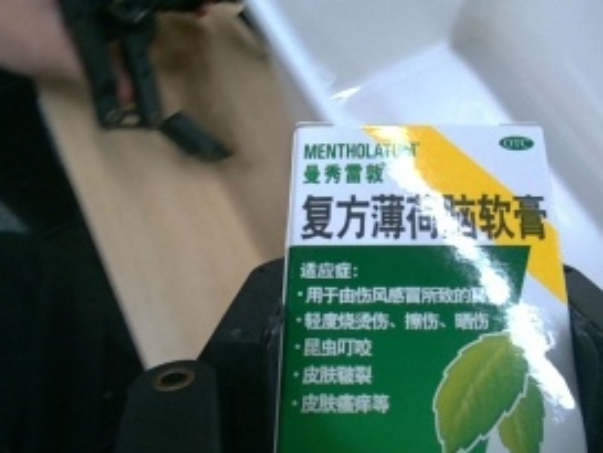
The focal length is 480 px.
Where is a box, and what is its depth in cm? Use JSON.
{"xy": [429, 401], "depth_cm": 7.6}
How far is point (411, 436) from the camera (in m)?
0.074
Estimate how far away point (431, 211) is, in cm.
8.7
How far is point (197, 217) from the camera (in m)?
0.299
